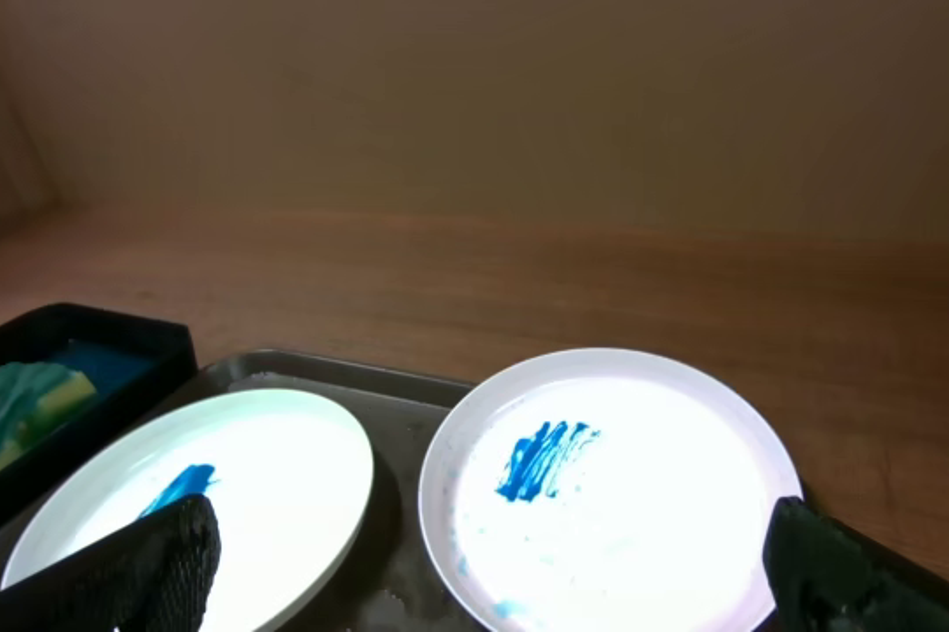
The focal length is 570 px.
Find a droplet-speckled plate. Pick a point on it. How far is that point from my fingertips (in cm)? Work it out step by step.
Where the fingertips would meet: pixel (490, 523), depth ~ 9.5 cm
Droplet-speckled plate: pixel (608, 474), depth ~ 30.5 cm
Forward = object depth - fingertip depth = 30.5 - 9.5 = 21.0 cm
Right of the fingertips ~ 6.3 cm
Down from the fingertips ~ 5.1 cm
Distance = sqrt(forward**2 + right**2 + down**2) = sqrt(21.0**2 + 6.3**2 + 5.1**2) = 22.5 cm
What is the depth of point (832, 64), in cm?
47.7
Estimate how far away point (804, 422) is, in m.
0.349
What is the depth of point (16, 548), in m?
0.286
